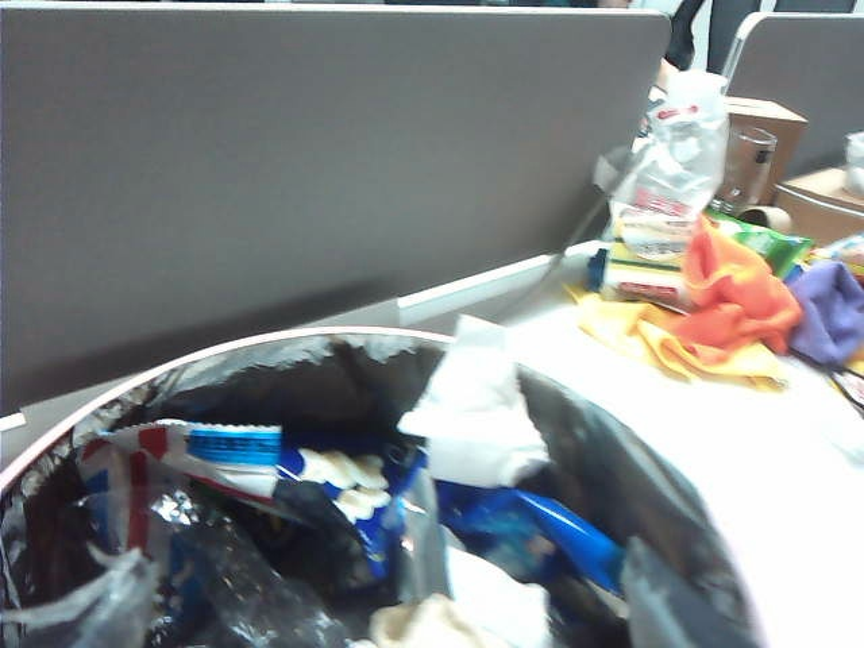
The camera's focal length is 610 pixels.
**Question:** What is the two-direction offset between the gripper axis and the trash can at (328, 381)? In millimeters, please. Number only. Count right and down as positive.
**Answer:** [-43, 73]

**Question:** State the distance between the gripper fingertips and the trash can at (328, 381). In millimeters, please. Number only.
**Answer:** 180

